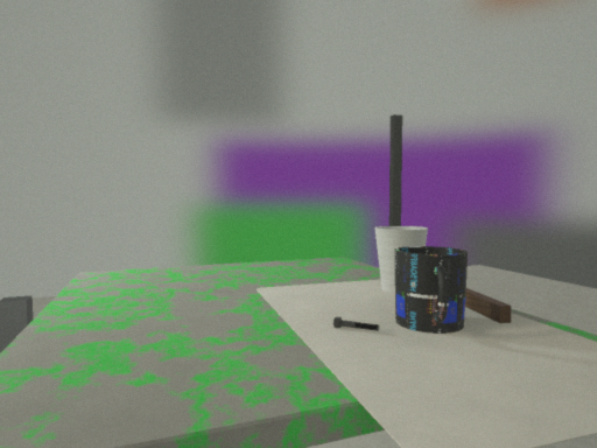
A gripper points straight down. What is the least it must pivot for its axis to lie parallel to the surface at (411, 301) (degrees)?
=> about 2 deg
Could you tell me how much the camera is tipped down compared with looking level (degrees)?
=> about 4 deg
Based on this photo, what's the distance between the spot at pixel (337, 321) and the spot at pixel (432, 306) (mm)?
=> about 113 millimetres
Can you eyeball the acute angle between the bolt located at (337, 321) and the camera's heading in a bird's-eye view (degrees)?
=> about 65 deg
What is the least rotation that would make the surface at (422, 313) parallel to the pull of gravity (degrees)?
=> about 2 deg
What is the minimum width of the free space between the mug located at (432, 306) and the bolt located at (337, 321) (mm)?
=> about 37 millimetres
